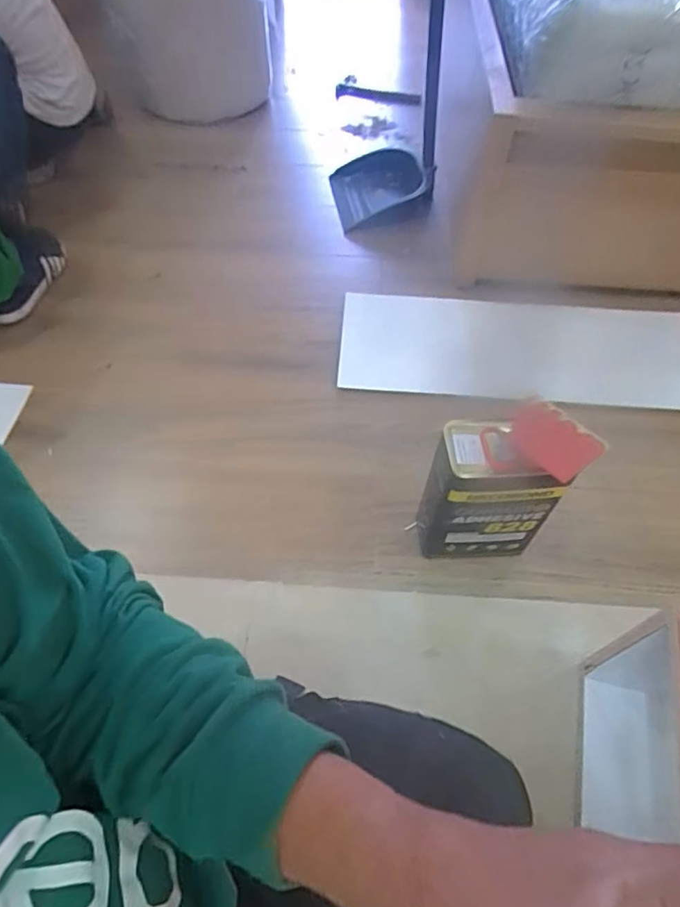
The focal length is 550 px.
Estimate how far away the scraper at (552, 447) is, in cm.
67.9
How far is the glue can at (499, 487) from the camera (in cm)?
78.0
